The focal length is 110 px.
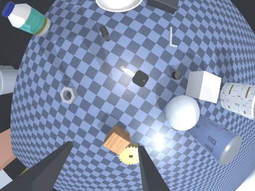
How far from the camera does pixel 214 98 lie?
16.4 centimetres

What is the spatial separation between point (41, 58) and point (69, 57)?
0.279 ft

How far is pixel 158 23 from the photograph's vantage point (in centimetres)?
19.0

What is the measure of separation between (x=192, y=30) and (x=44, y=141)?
18.98 inches

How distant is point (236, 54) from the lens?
0.644ft

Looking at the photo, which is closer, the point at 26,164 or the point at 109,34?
the point at 109,34

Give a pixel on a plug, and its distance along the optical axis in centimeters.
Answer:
(104, 33), 18.4 centimeters

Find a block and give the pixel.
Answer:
(117, 140)

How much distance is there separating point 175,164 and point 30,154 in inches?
19.44

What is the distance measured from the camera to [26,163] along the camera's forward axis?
0.839ft

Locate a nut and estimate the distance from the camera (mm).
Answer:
(65, 96), 206 mm

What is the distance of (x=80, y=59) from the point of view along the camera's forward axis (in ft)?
0.66

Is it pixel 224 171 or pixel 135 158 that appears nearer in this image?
pixel 135 158

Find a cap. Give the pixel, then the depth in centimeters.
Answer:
(176, 75), 19.1 centimeters

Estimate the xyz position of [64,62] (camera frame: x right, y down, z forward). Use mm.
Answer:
(-136, -70, 202)

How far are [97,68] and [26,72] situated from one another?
216 millimetres

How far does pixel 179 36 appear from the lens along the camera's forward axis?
195 millimetres

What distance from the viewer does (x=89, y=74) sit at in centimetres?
20.7

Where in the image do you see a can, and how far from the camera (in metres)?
[216,140], 0.117 metres

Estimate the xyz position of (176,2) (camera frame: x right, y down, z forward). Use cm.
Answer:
(10.3, -19.8, 15.6)

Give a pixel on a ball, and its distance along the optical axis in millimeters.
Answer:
(182,112), 157 millimeters

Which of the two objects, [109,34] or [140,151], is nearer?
[140,151]

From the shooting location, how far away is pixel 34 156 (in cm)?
24.6
